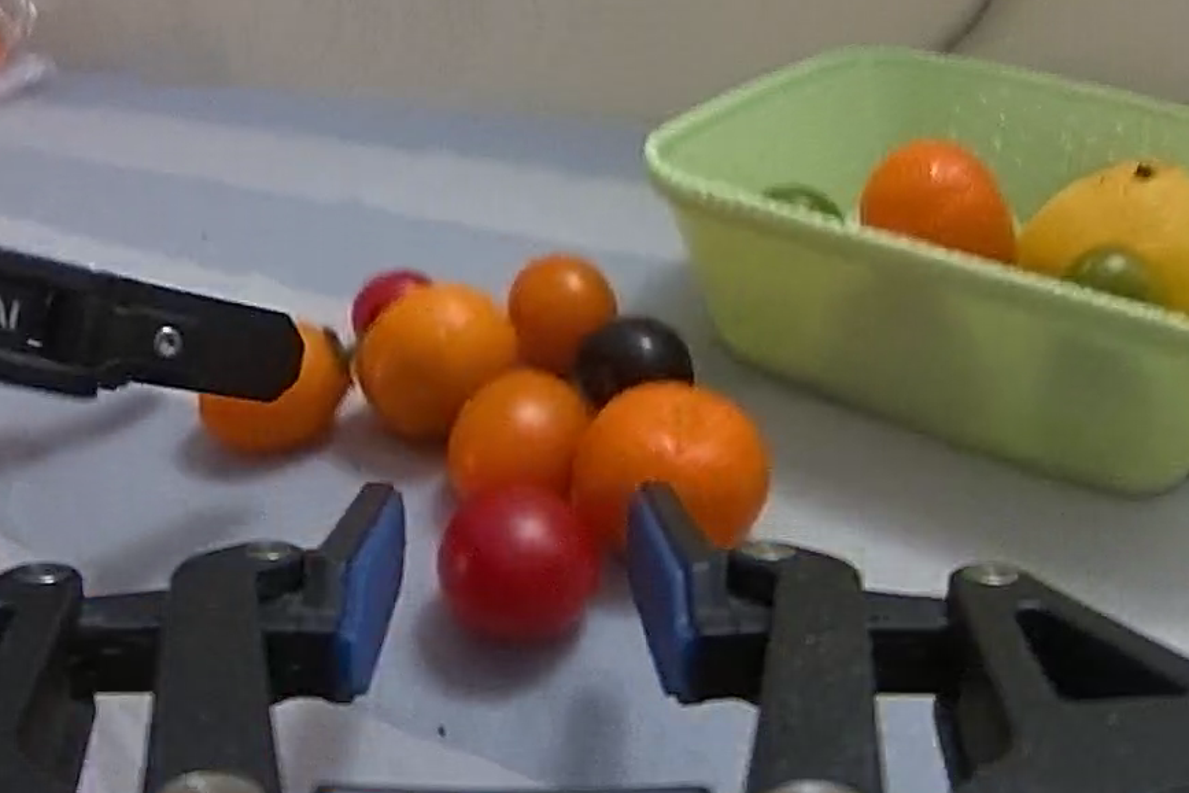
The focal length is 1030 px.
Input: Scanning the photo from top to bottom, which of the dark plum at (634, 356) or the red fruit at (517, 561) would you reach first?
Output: the dark plum
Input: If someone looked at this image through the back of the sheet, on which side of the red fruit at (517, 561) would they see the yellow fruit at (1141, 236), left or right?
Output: left
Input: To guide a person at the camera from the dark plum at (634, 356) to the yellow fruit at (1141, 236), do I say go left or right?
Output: right
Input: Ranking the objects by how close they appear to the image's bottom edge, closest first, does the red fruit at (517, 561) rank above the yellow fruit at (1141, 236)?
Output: yes
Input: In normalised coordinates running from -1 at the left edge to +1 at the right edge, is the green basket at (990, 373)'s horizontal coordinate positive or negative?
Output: positive
